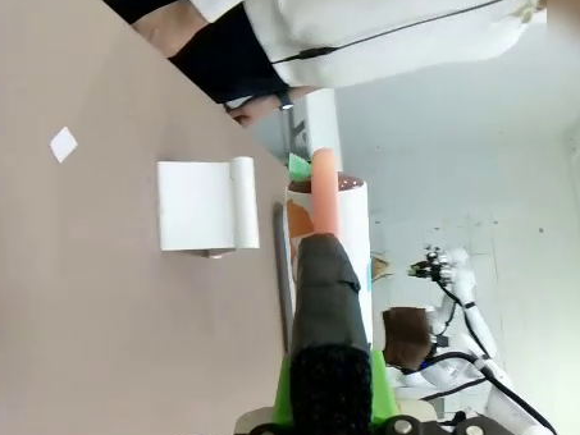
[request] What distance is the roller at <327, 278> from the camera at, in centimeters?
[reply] Looks like 14.1cm.
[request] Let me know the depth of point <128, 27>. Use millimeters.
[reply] About 475mm from the camera.
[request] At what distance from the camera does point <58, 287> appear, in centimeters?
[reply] 33.6cm, roughly.
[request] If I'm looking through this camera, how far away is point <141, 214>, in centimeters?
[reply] It's about 47.2cm away.
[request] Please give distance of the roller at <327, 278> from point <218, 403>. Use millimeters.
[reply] About 500mm apart.
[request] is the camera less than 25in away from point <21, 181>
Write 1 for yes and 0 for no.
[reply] 1
